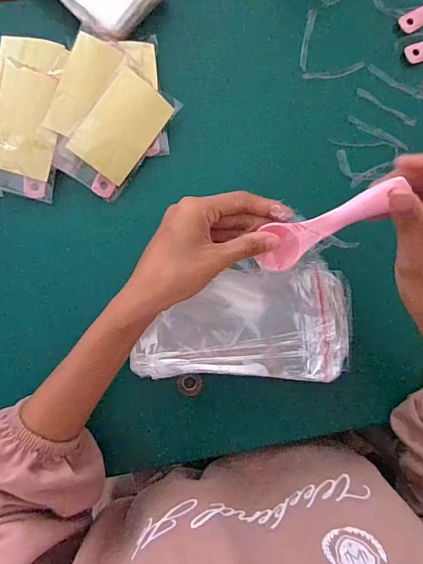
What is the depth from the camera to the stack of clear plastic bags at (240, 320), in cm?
36.5
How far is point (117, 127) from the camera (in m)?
0.373
